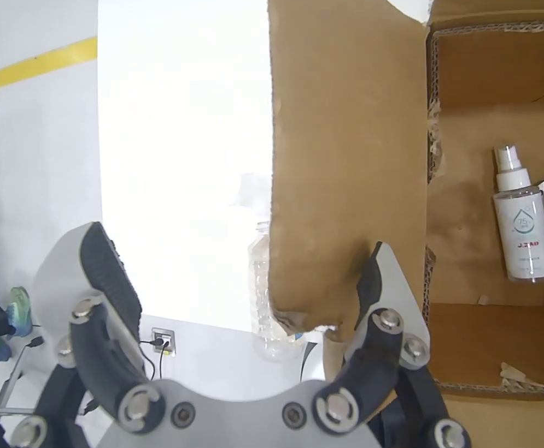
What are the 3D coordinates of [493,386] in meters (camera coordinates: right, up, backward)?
(0.148, -0.107, -0.173)

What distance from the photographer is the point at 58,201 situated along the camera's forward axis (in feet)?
3.794

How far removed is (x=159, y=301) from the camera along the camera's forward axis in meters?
0.397

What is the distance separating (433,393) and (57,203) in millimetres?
1550

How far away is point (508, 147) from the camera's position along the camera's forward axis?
0.279m

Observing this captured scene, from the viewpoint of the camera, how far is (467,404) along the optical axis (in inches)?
6.60

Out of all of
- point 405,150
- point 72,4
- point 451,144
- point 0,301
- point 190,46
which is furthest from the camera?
point 0,301

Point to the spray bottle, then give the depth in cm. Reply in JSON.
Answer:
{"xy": [524, 236], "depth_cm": 27.0}

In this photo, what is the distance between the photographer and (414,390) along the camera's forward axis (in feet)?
0.249

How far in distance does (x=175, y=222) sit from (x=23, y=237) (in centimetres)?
145.5

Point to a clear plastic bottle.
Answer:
(267, 296)

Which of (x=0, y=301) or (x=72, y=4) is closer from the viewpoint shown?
(x=72, y=4)

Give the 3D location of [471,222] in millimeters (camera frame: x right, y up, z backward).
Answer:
(223, 2, -309)

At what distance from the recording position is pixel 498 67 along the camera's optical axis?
0.689ft

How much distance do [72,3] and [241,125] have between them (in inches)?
57.01

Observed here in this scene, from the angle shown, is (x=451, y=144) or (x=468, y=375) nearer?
(x=468, y=375)

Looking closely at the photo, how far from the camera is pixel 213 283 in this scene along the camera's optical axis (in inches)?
14.81

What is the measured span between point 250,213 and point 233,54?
21.5 centimetres

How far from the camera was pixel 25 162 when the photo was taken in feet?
3.874
